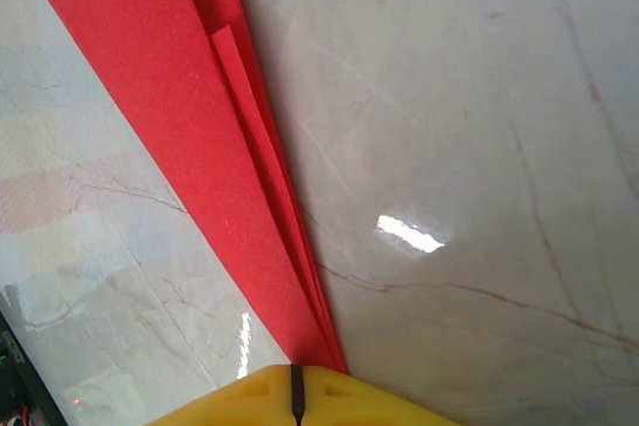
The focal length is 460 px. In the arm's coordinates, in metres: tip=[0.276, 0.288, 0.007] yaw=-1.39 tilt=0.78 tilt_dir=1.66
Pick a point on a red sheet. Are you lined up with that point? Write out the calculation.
Red sheet: pixel (143, 14)
Spot straight below the gripper: (310, 384)
Gap right in the image ≈ -0.037 m
Gap up in the image ≈ 0.071 m
Image right, in the arm's axes = (cos(yaw), sin(yaw)) = (cos(-1.39), sin(-1.39)) = (0.180, -0.984)
Image up, in the arm's axes = (-sin(yaw), cos(yaw)) = (0.984, 0.180)
Move = gap right * image right + gap up * image up = -0.037 * (0.180, -0.984) + 0.071 * (0.984, 0.180) = (0.063, 0.049) m
Target = tip + move = (0.276, 0.288) + (0.063, 0.049) = (0.339, 0.337) m
Distance to move = sqrt(0.063^2 + 0.049^2) = 0.080 m
Lined up (within 0.02 m)? 0.080 >= 0.02, so no
